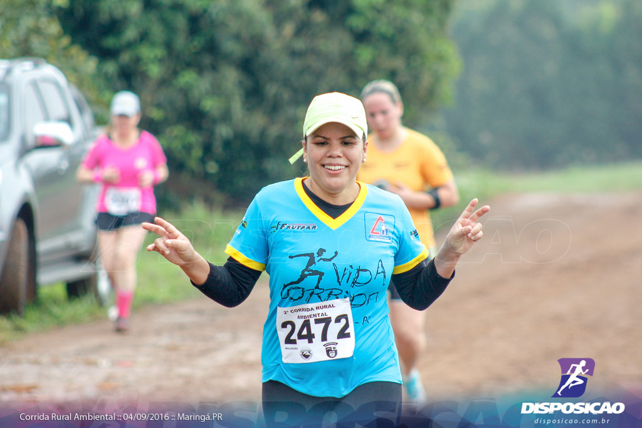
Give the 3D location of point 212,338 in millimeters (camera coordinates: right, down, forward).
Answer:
(-1118, 1283, 15734)

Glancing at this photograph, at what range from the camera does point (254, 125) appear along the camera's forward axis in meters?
27.9

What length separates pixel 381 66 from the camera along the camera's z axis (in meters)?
30.1

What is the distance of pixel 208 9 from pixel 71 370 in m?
14.7

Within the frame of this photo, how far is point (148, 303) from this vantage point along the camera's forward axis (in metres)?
18.7

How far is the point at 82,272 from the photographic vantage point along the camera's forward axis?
15.6 meters

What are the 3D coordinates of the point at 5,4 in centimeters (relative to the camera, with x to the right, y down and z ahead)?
(-369, -245, 1781)

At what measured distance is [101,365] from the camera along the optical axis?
12.5 meters

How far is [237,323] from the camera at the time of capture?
1742 cm

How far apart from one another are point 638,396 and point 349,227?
1.55 metres

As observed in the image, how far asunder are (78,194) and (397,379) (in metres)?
10.6

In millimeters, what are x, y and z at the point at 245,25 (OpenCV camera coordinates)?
(-1326, -3311, 26719)

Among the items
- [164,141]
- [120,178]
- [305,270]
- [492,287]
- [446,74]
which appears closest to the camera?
[305,270]

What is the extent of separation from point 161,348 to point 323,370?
340 inches

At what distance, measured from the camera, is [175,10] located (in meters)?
26.1

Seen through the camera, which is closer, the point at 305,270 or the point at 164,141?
the point at 305,270

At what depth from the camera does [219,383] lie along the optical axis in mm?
12023

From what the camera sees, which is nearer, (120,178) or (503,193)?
(120,178)

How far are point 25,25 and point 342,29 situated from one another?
11.3m

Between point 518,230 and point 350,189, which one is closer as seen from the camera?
point 350,189

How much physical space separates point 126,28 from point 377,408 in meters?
20.4

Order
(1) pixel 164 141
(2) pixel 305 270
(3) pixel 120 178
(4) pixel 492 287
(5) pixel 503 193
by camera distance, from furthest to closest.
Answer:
(5) pixel 503 193
(1) pixel 164 141
(4) pixel 492 287
(3) pixel 120 178
(2) pixel 305 270

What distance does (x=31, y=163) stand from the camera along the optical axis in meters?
14.0
